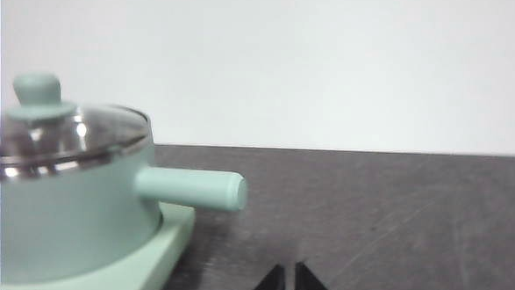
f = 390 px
Question: Say someone nudges the pot at (x=82, y=192) straight toward the middle of the picture. Would it slide left or right?
Answer: right

Question: The pot at (x=82, y=192) lands on which side, left or right, if the image is flipped side-to-side?
Answer: right

